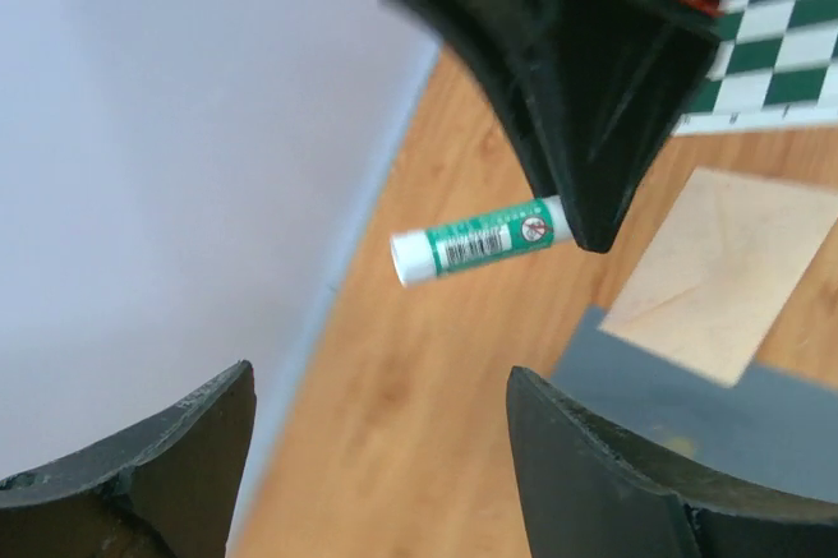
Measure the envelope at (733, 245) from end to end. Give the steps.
Real size ~ 16.1 cm
Edges: (665, 359), (774, 180)
Size in pixels = sqrt((774 - 665)**2 + (359 - 180)**2) = 210 px
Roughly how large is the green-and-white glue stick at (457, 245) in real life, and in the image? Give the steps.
Real size ~ 6.7 cm
Edges: (394, 262), (565, 219)
Size in pixels = sqrt((565 - 394)**2 + (262 - 219)**2) = 176 px
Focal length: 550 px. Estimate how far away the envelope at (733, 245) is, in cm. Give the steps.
Distance from the camera = focal length * real size / size in pixels = 550 * 16.1 / 210 = 42.2 cm
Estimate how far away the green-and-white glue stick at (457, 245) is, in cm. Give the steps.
Distance from the camera = focal length * real size / size in pixels = 550 * 6.7 / 176 = 20.9 cm
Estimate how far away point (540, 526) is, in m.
0.118
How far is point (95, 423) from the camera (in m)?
0.575
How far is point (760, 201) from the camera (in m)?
0.423
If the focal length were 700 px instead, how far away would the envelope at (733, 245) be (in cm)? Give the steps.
Distance from the camera = focal length * real size / size in pixels = 700 * 16.1 / 210 = 53.7 cm
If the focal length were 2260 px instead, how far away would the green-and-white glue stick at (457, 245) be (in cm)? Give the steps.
Distance from the camera = focal length * real size / size in pixels = 2260 * 6.7 / 176 = 86.0 cm
